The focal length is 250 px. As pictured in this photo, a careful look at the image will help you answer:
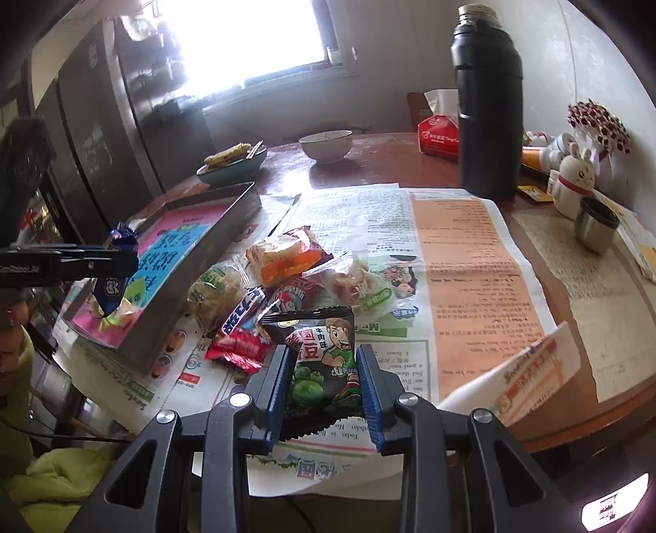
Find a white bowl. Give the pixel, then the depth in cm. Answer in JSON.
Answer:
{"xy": [325, 143], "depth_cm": 43.4}

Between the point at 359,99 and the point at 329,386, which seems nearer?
the point at 329,386

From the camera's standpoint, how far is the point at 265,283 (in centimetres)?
18.5

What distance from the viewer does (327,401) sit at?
0.100 metres

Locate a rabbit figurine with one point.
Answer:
(576,180)

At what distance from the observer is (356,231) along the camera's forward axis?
0.271 m

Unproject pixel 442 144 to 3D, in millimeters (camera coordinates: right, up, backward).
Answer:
(233, 283, -401)

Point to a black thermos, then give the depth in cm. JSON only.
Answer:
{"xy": [487, 102], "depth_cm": 20.1}

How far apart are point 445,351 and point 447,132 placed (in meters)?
0.449

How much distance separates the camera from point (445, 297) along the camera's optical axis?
185 millimetres

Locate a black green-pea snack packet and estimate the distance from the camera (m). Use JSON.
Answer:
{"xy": [322, 356], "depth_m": 0.111}

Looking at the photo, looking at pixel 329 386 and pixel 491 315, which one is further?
pixel 491 315

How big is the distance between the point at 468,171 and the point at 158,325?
16.69 inches

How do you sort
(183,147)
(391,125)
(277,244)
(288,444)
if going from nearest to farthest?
(288,444)
(277,244)
(183,147)
(391,125)

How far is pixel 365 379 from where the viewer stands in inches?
3.76

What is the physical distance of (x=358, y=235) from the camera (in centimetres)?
26.5

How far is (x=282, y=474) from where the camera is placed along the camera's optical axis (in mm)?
114

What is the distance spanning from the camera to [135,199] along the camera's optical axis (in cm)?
86.6

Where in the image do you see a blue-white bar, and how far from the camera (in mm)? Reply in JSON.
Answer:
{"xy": [242, 311], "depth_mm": 187}

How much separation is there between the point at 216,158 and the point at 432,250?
527mm

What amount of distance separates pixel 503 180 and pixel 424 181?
13.0 centimetres

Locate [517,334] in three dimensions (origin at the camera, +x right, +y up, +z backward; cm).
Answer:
(14.2, -3.5, -14.4)

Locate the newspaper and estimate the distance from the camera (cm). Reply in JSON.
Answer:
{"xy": [463, 254], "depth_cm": 21.3}
